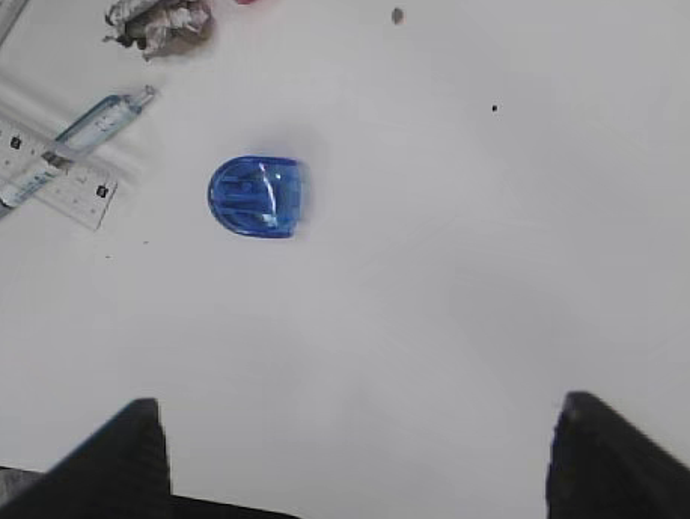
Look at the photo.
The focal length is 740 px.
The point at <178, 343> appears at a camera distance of 366 millimetres.
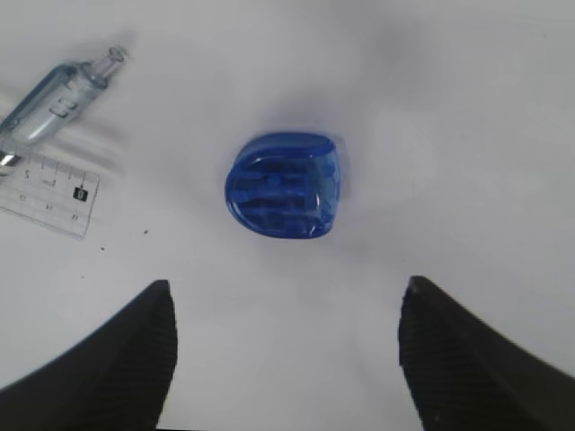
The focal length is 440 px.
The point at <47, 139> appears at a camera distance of 166 millimetres.
